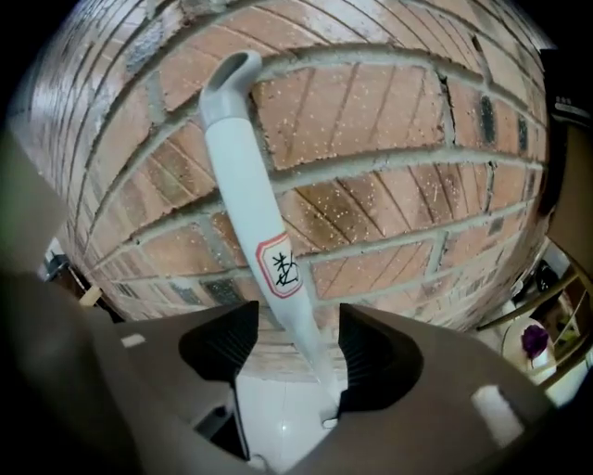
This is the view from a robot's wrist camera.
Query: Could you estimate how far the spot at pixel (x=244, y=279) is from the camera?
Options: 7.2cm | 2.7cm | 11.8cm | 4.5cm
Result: 11.8cm
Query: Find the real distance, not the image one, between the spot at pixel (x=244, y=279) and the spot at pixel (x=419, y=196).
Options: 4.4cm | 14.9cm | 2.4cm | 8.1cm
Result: 14.9cm
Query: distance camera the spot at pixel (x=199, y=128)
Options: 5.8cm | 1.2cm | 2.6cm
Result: 5.8cm
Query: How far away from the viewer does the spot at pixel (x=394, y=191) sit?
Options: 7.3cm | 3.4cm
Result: 7.3cm
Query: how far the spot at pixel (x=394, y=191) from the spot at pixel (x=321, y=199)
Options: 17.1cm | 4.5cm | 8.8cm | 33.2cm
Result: 4.5cm
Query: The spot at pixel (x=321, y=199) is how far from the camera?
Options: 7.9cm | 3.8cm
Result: 7.9cm
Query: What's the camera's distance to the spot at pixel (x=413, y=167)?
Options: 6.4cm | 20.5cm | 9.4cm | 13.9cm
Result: 6.4cm
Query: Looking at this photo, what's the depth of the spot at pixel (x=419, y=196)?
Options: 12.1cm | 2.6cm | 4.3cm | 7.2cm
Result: 7.2cm
